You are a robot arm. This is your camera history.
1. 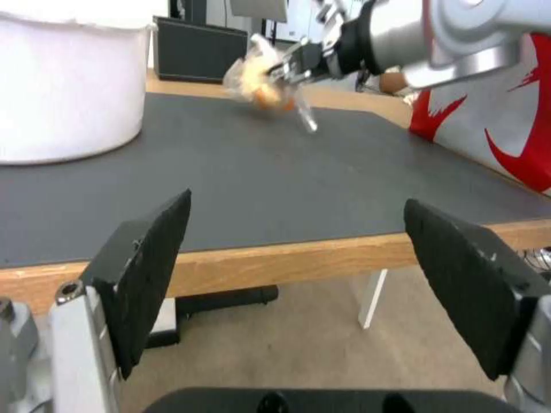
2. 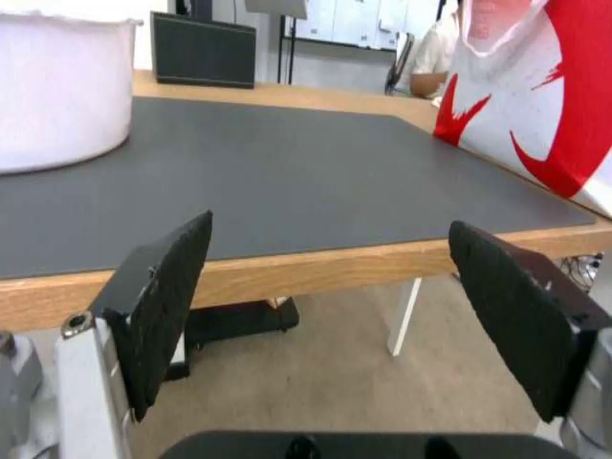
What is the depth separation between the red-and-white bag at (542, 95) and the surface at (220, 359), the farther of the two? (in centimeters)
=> 80.0 cm
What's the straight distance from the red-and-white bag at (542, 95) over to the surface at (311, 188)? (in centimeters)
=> 30.6 cm
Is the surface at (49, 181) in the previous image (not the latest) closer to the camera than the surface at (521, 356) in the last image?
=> no
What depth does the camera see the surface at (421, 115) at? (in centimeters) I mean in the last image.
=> 72.7 cm
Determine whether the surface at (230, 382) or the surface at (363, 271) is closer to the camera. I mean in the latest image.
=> the surface at (363, 271)
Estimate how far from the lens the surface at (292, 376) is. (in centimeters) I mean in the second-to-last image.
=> 106.3 cm
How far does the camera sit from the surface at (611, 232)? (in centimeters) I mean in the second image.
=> 36.5 cm
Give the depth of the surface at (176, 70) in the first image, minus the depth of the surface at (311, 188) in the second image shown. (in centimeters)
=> 30.4 cm
